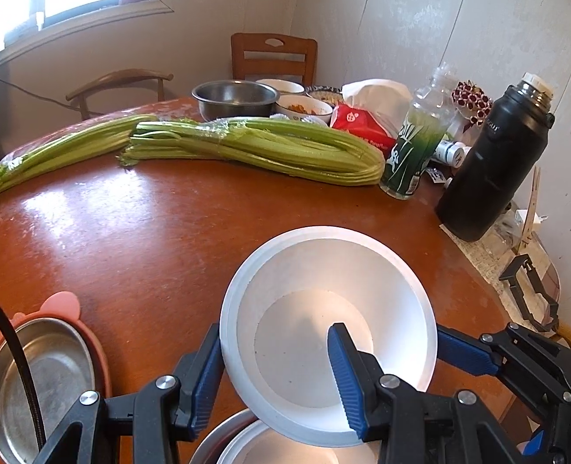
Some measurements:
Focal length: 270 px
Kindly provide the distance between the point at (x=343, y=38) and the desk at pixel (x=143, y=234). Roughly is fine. I get 113 centimetres.
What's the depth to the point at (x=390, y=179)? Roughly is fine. The camera is 39 centimetres from the point at (x=390, y=179).
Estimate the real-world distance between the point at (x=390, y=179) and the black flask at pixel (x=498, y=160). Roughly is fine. I'd say 18 centimetres.
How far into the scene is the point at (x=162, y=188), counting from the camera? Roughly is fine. I'd estimate 33 centimetres.
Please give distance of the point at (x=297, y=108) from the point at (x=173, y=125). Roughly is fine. Best guess: 26 centimetres.
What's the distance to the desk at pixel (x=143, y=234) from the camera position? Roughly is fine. I'd estimate 27 centimetres.
